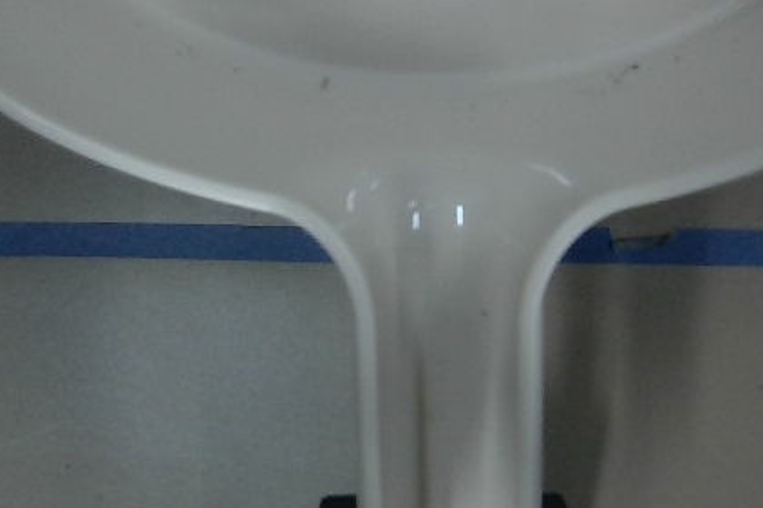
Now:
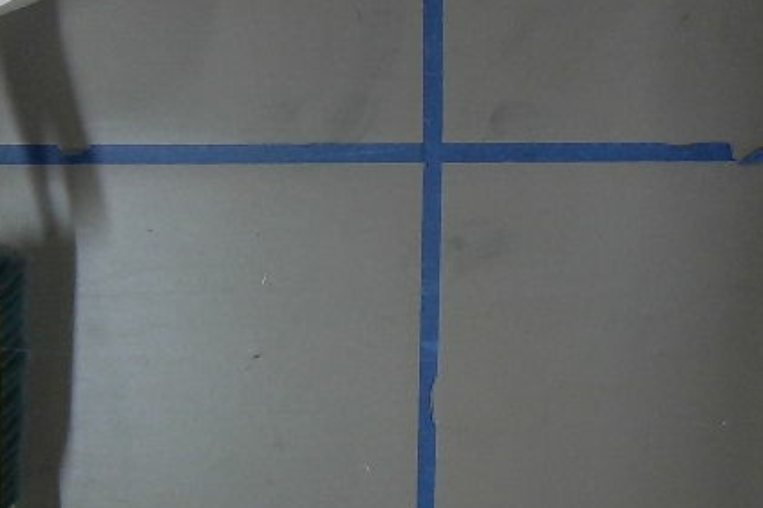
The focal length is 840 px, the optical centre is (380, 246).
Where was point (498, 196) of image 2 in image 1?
out of view
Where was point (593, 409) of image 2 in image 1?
out of view
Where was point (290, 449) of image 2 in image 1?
out of view
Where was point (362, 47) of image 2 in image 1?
out of view
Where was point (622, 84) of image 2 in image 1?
out of view
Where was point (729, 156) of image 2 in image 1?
out of view
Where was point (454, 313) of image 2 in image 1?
out of view
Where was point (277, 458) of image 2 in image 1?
out of view
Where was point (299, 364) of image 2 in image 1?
out of view
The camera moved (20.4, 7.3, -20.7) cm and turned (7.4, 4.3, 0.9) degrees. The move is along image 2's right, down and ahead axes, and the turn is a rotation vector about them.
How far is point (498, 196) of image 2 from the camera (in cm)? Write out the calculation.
In image 1: out of view, so can't triangulate
Depth ≈ 42.8 cm
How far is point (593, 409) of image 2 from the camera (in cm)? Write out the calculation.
In image 1: out of view, so can't triangulate
Depth ≈ 45.0 cm
